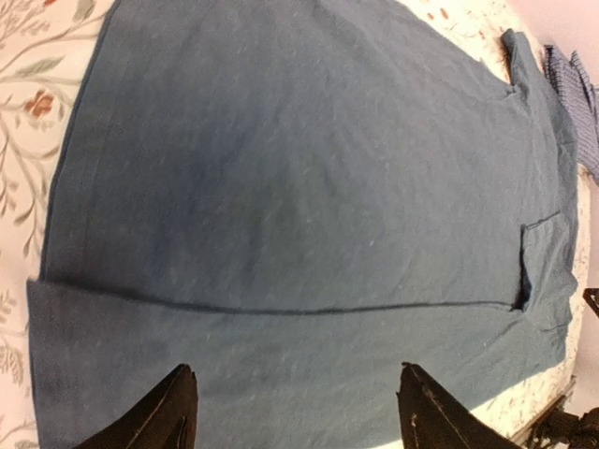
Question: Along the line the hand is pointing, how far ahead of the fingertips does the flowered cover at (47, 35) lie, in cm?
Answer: 8.6

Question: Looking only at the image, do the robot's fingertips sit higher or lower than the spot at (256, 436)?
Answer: higher

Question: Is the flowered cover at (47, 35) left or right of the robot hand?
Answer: left

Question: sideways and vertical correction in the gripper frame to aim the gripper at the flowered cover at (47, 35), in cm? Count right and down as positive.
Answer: (-13.7, -12.8)

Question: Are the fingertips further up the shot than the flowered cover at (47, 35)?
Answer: no

